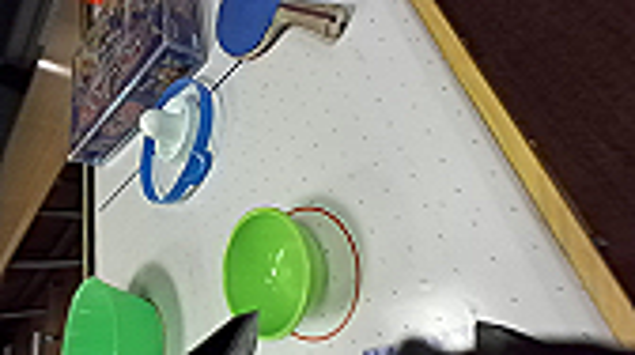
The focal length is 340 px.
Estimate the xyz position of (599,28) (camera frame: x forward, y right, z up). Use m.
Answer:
(0.828, 0.686, 0.365)

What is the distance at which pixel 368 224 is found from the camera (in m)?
0.290

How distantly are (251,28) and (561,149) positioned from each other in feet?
2.638

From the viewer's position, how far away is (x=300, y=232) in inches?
10.93

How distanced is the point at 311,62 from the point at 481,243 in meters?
0.250

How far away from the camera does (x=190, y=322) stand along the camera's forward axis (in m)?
0.448

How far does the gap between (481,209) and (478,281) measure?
0.156 ft

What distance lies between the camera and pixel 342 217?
0.310 m

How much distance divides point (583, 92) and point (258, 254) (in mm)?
904

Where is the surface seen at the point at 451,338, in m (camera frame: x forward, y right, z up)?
(0.229, 0.091, -0.108)

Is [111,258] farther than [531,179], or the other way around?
[111,258]

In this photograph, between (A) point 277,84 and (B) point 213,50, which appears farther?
(B) point 213,50

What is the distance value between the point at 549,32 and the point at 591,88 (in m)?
0.192

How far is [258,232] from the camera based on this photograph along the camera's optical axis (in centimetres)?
33.1

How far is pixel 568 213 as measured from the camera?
187mm

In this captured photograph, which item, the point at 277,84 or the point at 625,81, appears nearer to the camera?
the point at 277,84

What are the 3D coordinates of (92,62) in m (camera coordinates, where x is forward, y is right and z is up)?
(0.699, -0.460, 0.237)

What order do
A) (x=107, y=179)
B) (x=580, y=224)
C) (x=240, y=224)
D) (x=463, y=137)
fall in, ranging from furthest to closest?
(x=107, y=179), (x=240, y=224), (x=463, y=137), (x=580, y=224)

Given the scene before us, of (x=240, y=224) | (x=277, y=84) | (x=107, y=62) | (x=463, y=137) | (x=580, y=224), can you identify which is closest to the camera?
(x=580, y=224)

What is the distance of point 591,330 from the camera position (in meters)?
0.183

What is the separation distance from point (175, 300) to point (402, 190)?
0.375 meters

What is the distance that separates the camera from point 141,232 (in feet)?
1.904

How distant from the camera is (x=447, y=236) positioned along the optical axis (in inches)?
9.61
